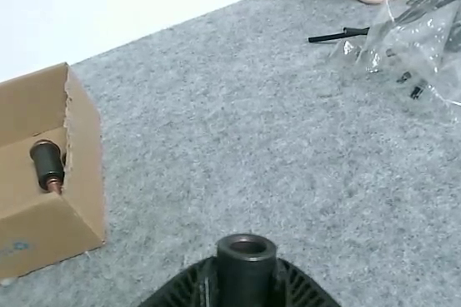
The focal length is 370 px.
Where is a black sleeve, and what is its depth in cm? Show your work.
Pixel: (243, 298)
Edge pixels: (209, 290), (270, 299)
Size in the image = √((270 - 209)² + (299 - 290)²) = 62 px
Real size ≈ 2.1 cm
Depth = focal length × real size / size in the image = 370 × 2.1 / 62 = 12.5 cm
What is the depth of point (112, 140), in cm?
30.6
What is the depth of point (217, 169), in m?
0.264
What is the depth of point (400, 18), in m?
0.289
